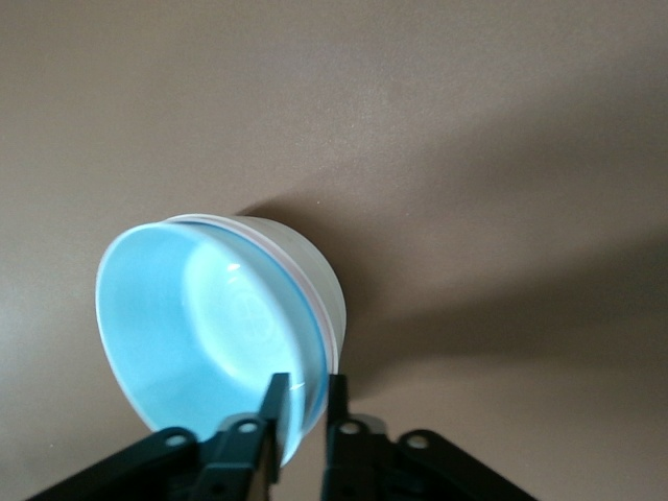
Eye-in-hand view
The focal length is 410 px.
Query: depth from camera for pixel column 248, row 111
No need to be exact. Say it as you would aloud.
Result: twenty centimetres
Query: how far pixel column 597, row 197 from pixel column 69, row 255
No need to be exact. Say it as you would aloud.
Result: thirty-two centimetres
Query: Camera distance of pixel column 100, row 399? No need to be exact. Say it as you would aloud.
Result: thirty-one centimetres
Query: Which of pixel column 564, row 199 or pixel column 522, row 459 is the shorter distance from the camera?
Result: pixel column 564, row 199
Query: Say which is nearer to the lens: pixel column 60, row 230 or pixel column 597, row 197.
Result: pixel column 597, row 197
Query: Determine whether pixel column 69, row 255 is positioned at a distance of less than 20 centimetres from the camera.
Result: no
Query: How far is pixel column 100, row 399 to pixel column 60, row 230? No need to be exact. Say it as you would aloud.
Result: thirteen centimetres
